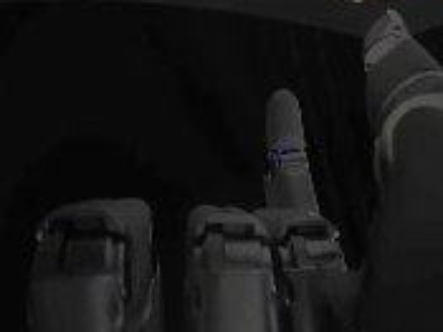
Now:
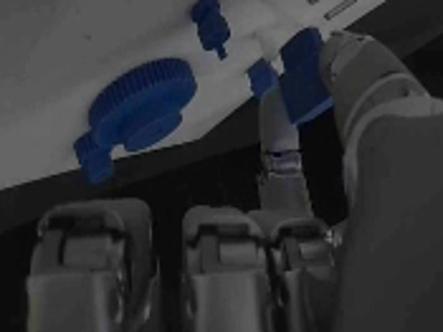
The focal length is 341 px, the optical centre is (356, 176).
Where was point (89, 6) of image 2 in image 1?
out of view
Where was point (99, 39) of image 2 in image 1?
out of view
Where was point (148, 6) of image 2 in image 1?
out of view
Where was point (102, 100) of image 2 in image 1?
out of view
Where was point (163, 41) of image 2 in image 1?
out of view
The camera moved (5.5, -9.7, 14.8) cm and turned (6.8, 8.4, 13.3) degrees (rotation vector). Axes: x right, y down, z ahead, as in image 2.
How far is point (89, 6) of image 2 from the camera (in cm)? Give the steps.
In image 1: out of view, so can't triangulate
Depth by eye ~ 8.5 cm
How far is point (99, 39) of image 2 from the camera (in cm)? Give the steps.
In image 1: out of view, so can't triangulate
Depth by eye ~ 10.4 cm
